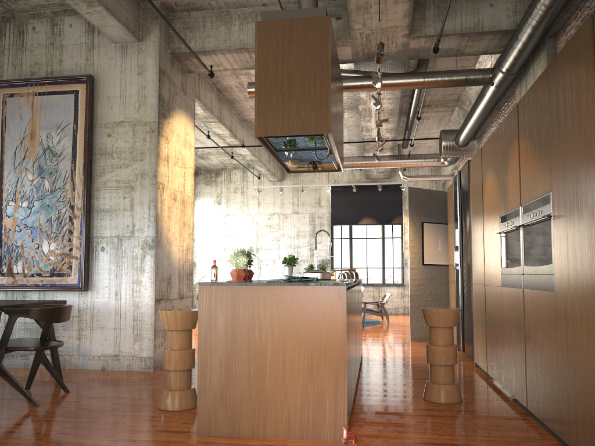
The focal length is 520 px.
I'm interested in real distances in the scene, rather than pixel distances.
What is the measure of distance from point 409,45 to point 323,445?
5.82 m

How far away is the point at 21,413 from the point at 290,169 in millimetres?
3685

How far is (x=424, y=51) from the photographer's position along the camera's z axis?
772 cm

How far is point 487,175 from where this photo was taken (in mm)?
6402

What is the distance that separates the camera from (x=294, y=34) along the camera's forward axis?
14.5 ft

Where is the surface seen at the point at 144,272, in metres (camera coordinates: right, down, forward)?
(-2.13, 0.46, 7.20)

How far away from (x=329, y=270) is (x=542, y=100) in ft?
45.7

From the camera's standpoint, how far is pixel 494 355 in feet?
20.2

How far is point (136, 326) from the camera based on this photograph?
7.17 m

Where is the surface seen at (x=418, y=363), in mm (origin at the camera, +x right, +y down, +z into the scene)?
(1806, 1853, 7678)

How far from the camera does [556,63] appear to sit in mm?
3949

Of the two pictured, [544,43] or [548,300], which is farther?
[544,43]

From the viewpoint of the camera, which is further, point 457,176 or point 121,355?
point 457,176

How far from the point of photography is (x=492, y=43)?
7.46m

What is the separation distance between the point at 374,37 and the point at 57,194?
506 cm

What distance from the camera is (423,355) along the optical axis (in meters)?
8.46

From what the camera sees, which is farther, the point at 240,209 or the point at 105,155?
the point at 240,209

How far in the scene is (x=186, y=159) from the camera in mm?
8403

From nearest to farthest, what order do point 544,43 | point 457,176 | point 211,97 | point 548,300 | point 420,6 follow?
point 548,300 → point 544,43 → point 420,6 → point 457,176 → point 211,97

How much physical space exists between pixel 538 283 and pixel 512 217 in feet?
3.35

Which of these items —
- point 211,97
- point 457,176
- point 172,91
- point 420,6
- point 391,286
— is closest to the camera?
point 420,6

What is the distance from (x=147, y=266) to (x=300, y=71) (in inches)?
156

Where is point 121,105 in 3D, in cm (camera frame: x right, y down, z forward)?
(-254, -194, 743)
